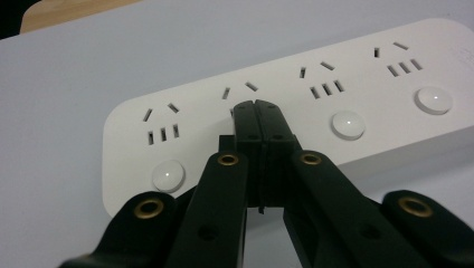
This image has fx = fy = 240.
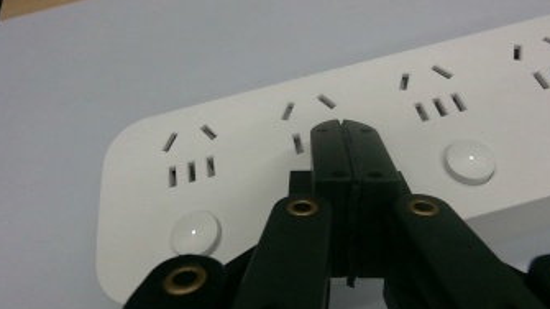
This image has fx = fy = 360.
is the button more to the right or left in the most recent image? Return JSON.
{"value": "right"}
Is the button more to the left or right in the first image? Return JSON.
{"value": "right"}
